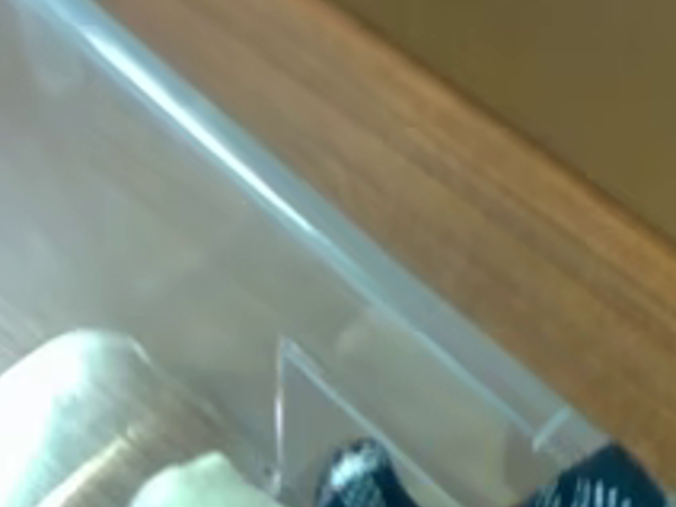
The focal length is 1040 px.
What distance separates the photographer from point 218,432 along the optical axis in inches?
11.73

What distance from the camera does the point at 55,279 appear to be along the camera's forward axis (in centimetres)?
32.5

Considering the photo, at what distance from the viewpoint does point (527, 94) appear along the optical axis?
1.059 feet

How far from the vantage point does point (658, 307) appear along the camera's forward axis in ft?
1.018

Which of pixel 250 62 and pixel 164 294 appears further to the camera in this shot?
pixel 250 62

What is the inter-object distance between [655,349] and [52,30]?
0.189 meters

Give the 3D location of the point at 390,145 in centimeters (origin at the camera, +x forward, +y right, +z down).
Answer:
(34.4, 1.8, -3.5)

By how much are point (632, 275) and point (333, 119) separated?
111 millimetres

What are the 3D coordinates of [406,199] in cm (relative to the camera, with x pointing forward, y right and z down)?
(33.4, 2.3, -1.7)

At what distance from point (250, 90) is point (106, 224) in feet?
0.210

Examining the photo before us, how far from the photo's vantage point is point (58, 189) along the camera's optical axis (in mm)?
341

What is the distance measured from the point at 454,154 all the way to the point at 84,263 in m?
0.117

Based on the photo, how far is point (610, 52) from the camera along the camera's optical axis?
27.7 cm

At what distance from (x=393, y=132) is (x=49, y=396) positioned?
13.1 centimetres

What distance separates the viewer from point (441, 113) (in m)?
0.349

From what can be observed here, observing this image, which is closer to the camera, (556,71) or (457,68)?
(556,71)

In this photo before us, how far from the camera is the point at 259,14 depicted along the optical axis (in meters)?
0.372

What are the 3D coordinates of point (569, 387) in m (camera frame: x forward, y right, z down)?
(0.300, 0.068, 0.040)

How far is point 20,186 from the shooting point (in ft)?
1.123

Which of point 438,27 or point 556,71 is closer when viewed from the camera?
point 556,71

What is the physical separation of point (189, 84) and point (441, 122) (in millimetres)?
82
